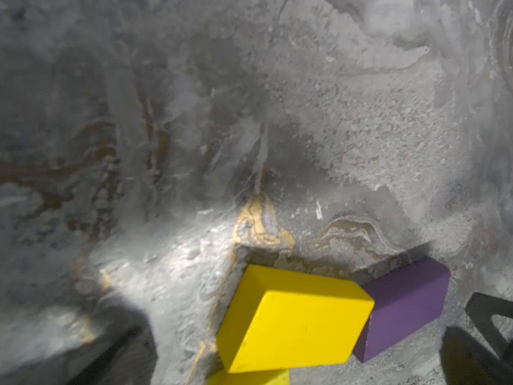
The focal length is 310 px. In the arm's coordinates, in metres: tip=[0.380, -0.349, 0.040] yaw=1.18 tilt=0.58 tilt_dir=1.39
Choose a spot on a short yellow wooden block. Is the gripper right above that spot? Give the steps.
Short yellow wooden block: at (293, 321)
Where the gripper would land: (276, 319)
Gap right in the image ≈ 0.007 m
Gap up in the image ≈ -0.004 m
Image right, in the arm's axes = (cos(yaw), sin(yaw)) = (cos(1.18), sin(1.18)) = (0.381, 0.925)
Image up, in the arm's axes = (-sin(yaw), cos(yaw)) = (-0.925, 0.381)
Move = gap right × image right + gap up × image up = 0.007 × (0.381, 0.925) + (-0.004) × (-0.925, 0.381) = (0.006, 0.005) m
Target = tip + move = (0.380, -0.349) + (0.006, 0.005) = (0.386, -0.344) m
Length of the move = √(0.006² + 0.005²) = 0.008 m
Lined up (within 0.02 m)? 0.008 < 0.02, so yes
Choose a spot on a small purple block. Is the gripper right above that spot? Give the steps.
Small purple block: at (405, 307)
Where the gripper would land: (276, 319)
Gap right in the image ≈ 0.070 m
Gap up in the image ≈ -0.029 m (as if seen from straight overhead; perspective puts the point's pixel above the landing spot)
Image right, in the arm's axes = (cos(yaw), sin(yaw)) = (cos(1.18), sin(1.18)) = (0.381, 0.925)
Image up, in the arm's axes = (-sin(yaw), cos(yaw)) = (-0.925, 0.381)
Move = gap right × image right + gap up × image up = 0.070 × (0.381, 0.925) + (-0.029) × (-0.925, 0.381) = (0.053, 0.054) m
Target = tip + move = (0.380, -0.349) + (0.053, 0.054) = (0.433, -0.295) m
Length of the move = √(0.053² + 0.054²) = 0.076 m
Lined up (within 0.02 m)? 0.076 ≥ 0.02, so no
